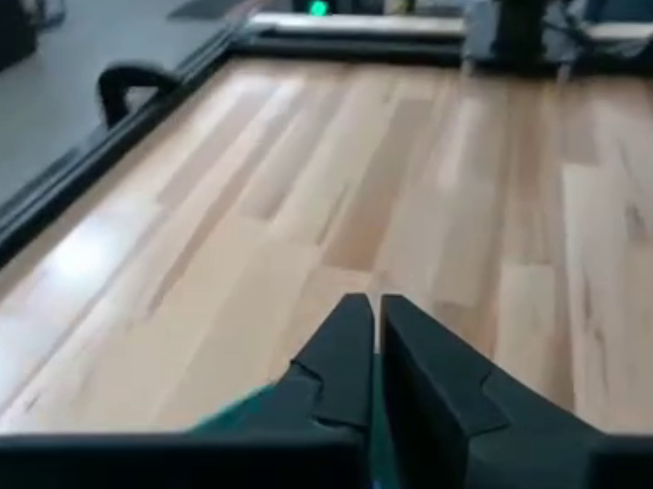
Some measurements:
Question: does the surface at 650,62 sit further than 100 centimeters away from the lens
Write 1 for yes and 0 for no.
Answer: 0

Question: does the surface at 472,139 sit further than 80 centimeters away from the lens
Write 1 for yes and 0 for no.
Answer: 0

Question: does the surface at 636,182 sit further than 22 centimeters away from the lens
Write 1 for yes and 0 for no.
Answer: 1

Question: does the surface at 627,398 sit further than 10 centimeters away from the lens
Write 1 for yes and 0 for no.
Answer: 1

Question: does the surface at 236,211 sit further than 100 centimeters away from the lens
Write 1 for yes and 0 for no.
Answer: 0

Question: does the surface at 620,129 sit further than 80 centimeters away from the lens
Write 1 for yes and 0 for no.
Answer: 0

